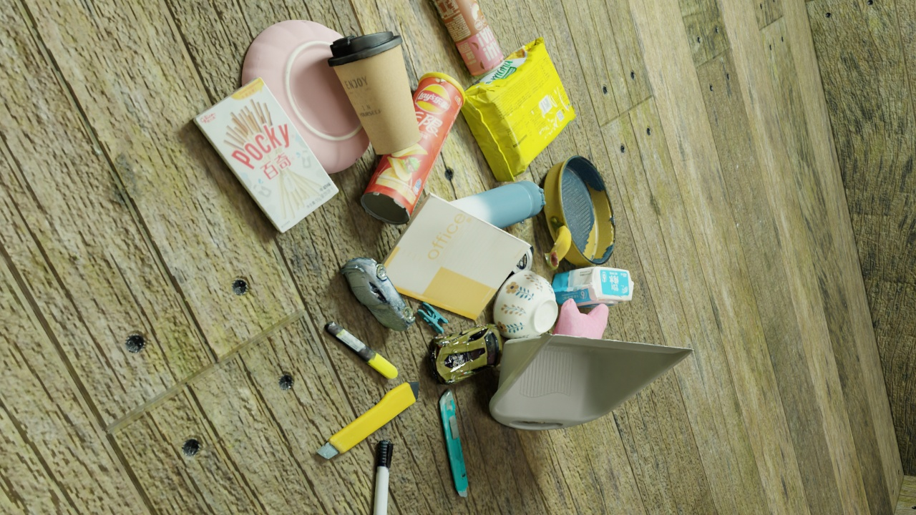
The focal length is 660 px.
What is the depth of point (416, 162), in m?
0.857
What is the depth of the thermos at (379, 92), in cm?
79.6
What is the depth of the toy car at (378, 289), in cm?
84.0
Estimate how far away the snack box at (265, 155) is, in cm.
74.3
